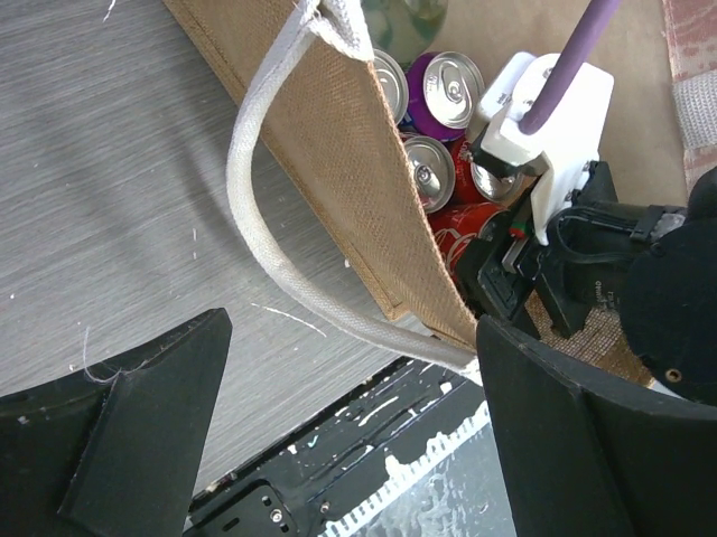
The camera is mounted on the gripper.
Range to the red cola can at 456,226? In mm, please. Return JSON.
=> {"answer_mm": 304}
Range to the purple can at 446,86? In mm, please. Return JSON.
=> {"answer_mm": 307}
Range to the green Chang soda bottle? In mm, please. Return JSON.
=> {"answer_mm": 282}
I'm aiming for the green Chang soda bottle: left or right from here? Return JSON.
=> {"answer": "right"}
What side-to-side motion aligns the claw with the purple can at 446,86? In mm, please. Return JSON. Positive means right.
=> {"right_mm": 63}
